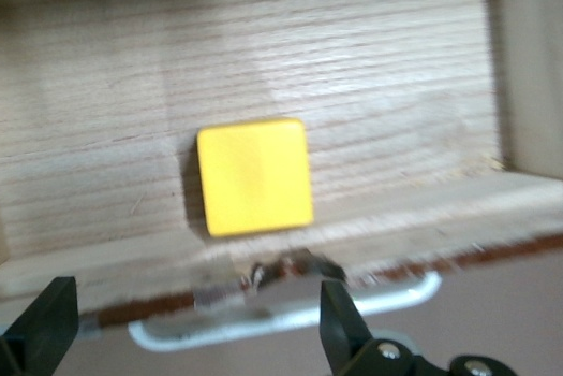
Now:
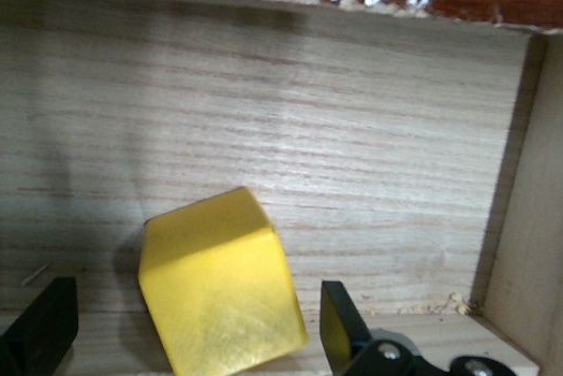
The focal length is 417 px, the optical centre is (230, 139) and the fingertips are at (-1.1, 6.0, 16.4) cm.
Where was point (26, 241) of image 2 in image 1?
[126, 180]
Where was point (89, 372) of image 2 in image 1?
[175, 256]
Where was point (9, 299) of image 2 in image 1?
[123, 228]
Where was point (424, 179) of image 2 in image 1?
[423, 61]
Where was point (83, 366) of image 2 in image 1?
[170, 253]
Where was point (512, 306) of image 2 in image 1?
[534, 146]
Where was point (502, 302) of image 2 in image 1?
[526, 147]
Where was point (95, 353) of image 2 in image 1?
[180, 244]
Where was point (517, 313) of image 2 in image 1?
[539, 149]
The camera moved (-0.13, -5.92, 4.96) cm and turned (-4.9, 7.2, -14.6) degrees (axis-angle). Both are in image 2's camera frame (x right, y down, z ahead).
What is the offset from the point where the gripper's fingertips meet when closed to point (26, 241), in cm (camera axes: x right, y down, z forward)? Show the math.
Match in image 1: (126, 180)
Lens distortion: small
Corrected for the turn = (126, 180) rotated by (4.9, -7.2, 14.6) degrees = (66, 110)
Shift in y = 110 - 241 = -131 px
Pixels from centre = 110 - 139 = -29 px
Depth = (focal length × move down - pixels from centre × move ahead) / shift = (417 × (-5.92) - (-29) × 4.96) / (-131) = (-2468.64 - (-143.84)) / (-131) = -2324.8 / (-131) = 17.7 cm
Right of the camera = (x - centre x) × depth / focal length = (26 - 230) × 17.7 / 417 = -8.7 cm
Down from the camera = (y - centre y) × depth / focal length = (241 - 139) × 17.7 / 417 = 4.3 cm
From the fingertips = (right, down, depth) - fingertips = (-8.7, 4.3, 17.7) - (-1.1, 6.0, 16.4) = (-7.6, -1.7, 1.3) cm
Between the fingers? no
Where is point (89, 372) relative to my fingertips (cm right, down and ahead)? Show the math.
Match in image 1: (175, 256)
Lens distortion: small
Corrected for the turn = (175, 256) rotated by (4.9, -7.2, 14.6) degrees = (99, 197)
Shift in y = 197 - 372 = -175 px
Pixels from centre = 197 - 139 = 58 px
Depth = (focal length × move down - pixels from centre × move ahead) / shift = (417 × (-5.92) - 58 × 4.96) / (-175) = (-2468.64 - 287.68) / (-175) = -2756.32 / (-175) = 15.8 cm
Right of the camera = (x - centre x) × depth / focal length = (89 - 230) × 15.8 / 417 = -5.3 cm
Down from the camera = (y - centre y) × depth / focal length = (372 - 139) × 15.8 / 417 = 8.8 cm
From the fingertips = (right, down, depth) - fingertips = (-5.3, 8.8, 15.8) - (-1.1, 6.0, 16.4) = (-4.2, 2.8, -0.6) cm
Between the fingers? no
